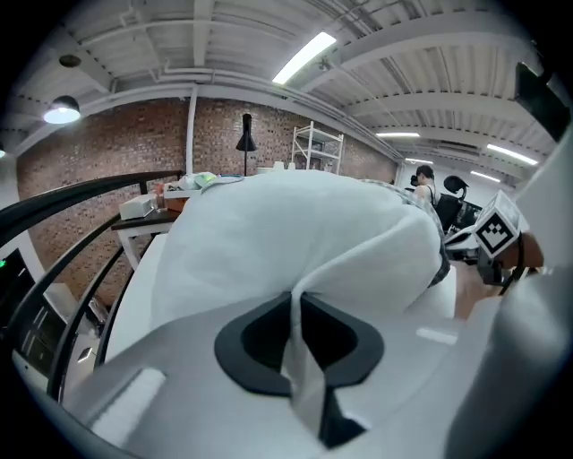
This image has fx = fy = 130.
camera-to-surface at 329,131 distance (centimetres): 316
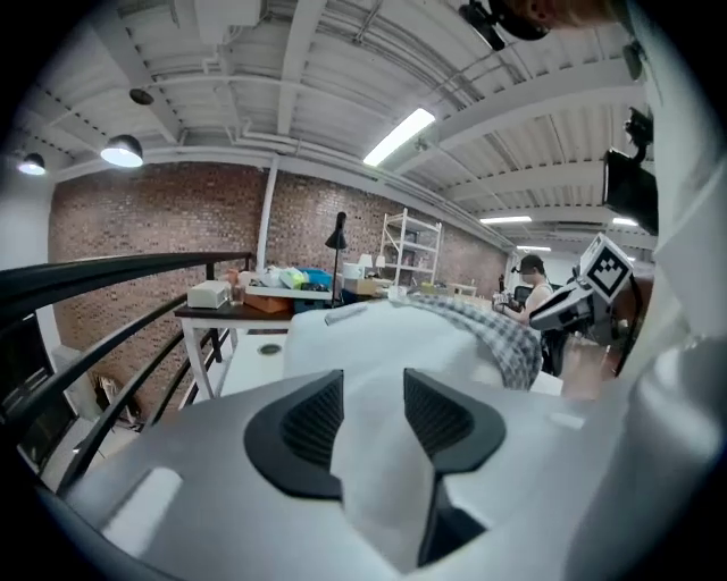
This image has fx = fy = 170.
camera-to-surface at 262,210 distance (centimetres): 225
